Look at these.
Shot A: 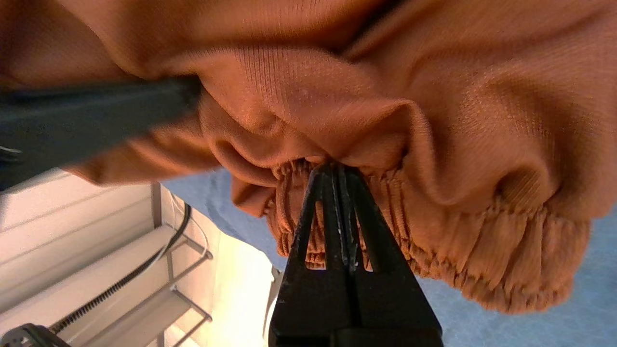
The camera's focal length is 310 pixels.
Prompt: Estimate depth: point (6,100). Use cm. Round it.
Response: 8

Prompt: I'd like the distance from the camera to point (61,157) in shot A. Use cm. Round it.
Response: 9

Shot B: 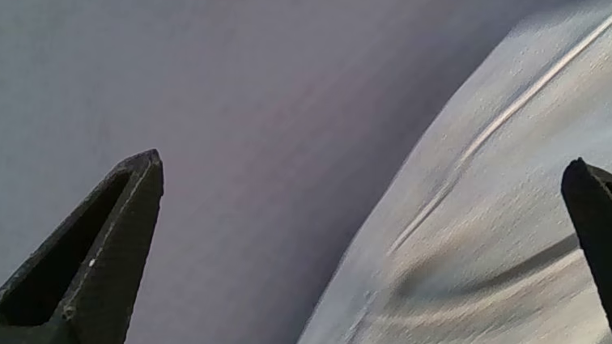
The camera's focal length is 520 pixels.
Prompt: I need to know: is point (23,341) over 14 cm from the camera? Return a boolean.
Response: False

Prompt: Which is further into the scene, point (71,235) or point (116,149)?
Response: point (116,149)

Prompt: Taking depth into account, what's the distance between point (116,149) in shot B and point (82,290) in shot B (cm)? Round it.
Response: 14

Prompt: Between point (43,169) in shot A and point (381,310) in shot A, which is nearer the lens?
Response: point (381,310) in shot A

